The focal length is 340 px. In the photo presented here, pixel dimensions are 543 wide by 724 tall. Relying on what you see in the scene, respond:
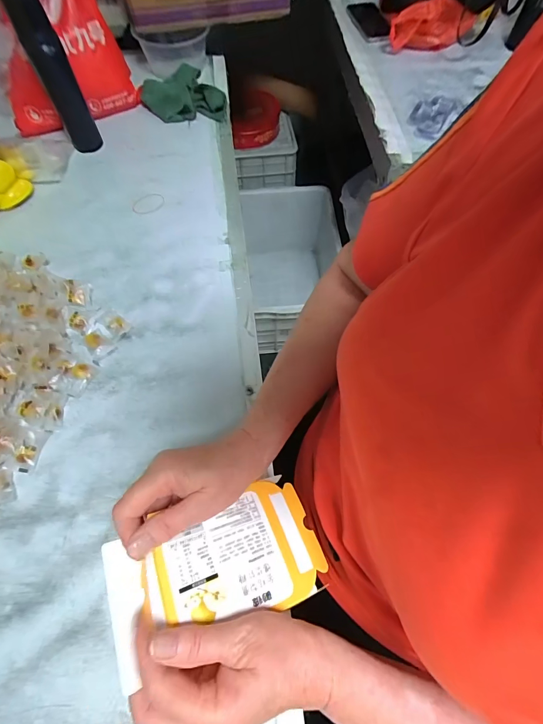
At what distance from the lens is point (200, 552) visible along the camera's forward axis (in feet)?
0.894

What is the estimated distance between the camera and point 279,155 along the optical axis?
1.285 meters

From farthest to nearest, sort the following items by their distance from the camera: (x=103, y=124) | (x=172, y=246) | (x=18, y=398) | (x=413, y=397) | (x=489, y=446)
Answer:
(x=103, y=124), (x=172, y=246), (x=18, y=398), (x=413, y=397), (x=489, y=446)

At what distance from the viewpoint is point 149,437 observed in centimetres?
43.2

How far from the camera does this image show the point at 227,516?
0.983 ft

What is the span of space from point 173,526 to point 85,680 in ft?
0.697

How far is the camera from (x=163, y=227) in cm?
58.7

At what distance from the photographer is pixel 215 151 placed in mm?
682

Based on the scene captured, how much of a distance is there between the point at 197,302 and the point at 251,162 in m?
0.972

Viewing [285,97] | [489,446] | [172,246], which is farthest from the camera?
[285,97]

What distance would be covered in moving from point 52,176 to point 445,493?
2.515 feet

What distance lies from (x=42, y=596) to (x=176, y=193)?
0.616 metres

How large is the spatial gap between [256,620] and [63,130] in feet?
2.813

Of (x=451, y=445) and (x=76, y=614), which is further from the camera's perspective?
(x=76, y=614)

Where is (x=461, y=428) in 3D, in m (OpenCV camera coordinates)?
(0.096, 0.034, 0.171)

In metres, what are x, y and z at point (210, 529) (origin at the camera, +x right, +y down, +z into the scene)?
(-0.052, 0.142, 0.288)

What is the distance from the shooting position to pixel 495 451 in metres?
0.159

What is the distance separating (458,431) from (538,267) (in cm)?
8.2

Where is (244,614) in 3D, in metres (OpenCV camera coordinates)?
(-0.021, 0.191, 0.253)

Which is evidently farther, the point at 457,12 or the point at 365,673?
the point at 457,12

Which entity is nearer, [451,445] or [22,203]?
[451,445]

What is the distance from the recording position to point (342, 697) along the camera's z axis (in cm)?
22.1

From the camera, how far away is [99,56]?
67.0 centimetres
